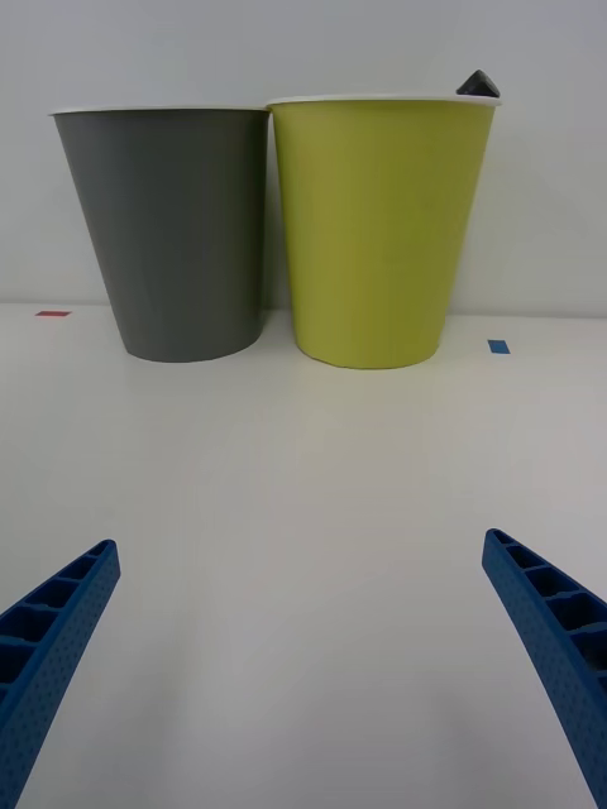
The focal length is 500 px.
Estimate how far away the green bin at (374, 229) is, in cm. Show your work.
Real span ≈ 23.0 cm
Opposite edges: (384, 97), (387, 368)
Apparent span = sqrt((387 - 384)^2 + (368 - 97)^2) = 271 px
Depth = focal length * real span / apparent span = 500 * 23.0 / 271 = 42.4 cm
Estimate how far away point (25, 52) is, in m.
0.550
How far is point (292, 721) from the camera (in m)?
0.199
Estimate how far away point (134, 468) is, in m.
0.354
